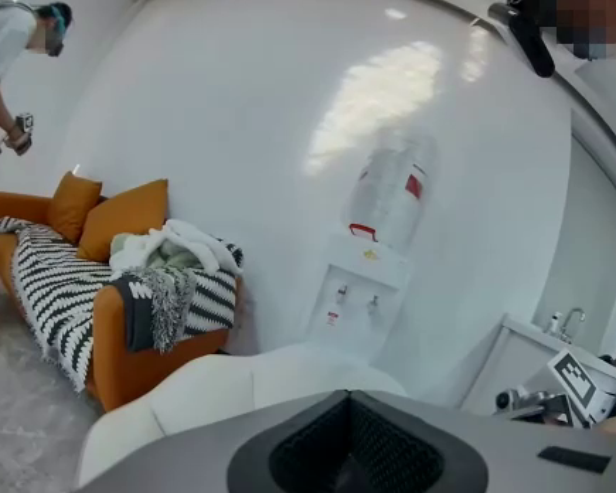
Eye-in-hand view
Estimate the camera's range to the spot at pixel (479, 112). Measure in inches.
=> 35.6 in
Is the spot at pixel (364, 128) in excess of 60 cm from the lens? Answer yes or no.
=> yes
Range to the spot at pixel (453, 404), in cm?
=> 82.7 cm
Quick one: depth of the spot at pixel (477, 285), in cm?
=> 85.8 cm
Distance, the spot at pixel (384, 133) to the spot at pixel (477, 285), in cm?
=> 84.0 cm
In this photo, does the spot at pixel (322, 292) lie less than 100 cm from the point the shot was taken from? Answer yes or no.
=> yes
